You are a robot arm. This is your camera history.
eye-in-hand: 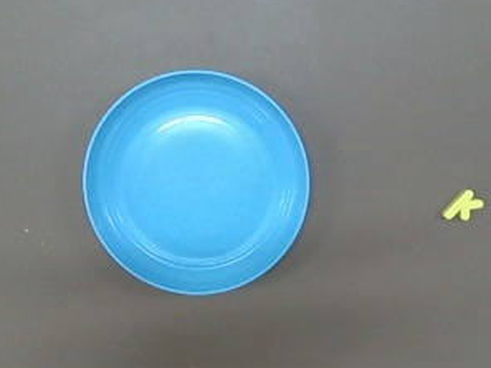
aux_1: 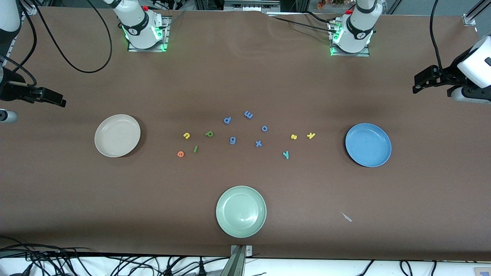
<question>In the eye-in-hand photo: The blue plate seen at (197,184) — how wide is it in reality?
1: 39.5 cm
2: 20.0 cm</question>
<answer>2: 20.0 cm</answer>
